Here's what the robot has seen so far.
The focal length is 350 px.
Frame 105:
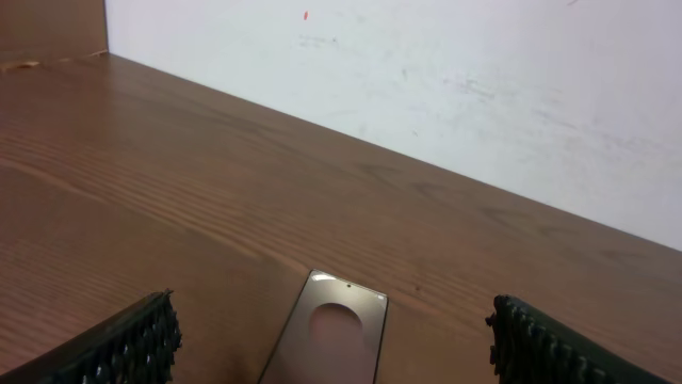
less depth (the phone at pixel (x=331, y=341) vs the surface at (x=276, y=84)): The phone at pixel (x=331, y=341)
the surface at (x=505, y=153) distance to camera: 0.583 m
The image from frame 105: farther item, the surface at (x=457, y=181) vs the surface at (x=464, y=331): The surface at (x=457, y=181)
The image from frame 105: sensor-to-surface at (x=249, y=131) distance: 0.516 m
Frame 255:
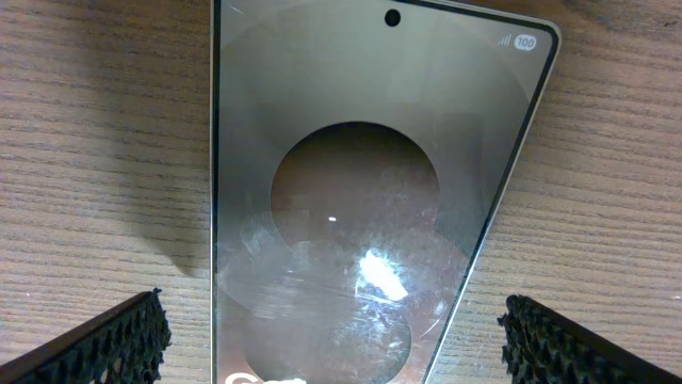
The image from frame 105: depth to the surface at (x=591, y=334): 0.355 m
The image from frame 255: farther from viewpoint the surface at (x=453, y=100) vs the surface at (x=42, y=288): The surface at (x=42, y=288)
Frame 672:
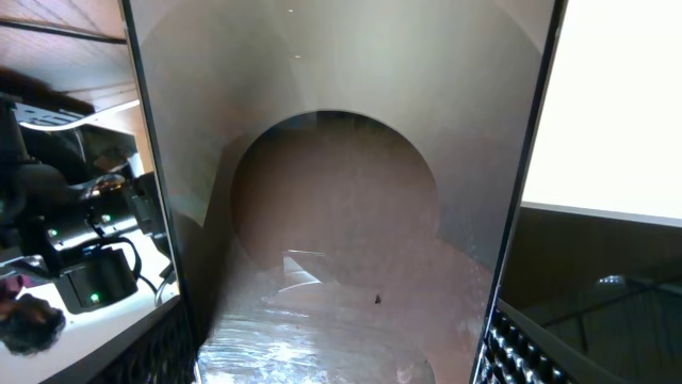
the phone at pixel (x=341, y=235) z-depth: 0.081 m
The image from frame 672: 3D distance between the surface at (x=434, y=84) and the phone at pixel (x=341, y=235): 0.038 m
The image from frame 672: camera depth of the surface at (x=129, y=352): 0.064 m
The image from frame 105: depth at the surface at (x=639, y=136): 0.530 m
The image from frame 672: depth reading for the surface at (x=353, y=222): 0.080 m
